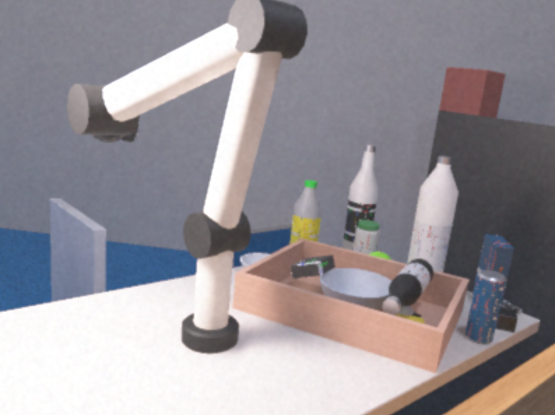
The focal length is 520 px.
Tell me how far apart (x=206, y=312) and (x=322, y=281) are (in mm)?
280

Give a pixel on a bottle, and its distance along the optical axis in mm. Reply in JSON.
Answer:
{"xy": [435, 215], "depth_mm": 1184}

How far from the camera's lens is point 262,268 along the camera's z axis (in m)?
1.072

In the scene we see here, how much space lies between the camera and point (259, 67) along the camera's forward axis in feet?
2.325

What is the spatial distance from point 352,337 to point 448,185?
0.467m

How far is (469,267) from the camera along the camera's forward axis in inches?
62.43

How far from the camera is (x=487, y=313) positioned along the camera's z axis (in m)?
0.944

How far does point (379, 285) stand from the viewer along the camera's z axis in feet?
3.597

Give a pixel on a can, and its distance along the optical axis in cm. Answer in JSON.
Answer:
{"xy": [485, 306], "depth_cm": 94.2}

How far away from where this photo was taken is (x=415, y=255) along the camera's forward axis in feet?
4.020

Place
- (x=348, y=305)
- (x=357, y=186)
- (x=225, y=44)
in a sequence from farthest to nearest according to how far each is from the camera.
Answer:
1. (x=357, y=186)
2. (x=348, y=305)
3. (x=225, y=44)

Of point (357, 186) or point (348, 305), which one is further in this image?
point (357, 186)

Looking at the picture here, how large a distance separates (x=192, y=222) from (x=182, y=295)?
288 mm

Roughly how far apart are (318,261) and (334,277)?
0.254 feet

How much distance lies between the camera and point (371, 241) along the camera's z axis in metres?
1.317

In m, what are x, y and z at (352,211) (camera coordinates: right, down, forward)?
(0.202, 0.012, 1.376)

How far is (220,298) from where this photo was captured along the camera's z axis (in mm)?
845

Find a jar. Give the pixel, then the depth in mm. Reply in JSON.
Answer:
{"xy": [366, 236], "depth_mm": 1315}

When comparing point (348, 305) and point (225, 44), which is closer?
point (225, 44)

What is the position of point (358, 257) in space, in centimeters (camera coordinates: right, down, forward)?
(18.7, 11.7, 118.7)
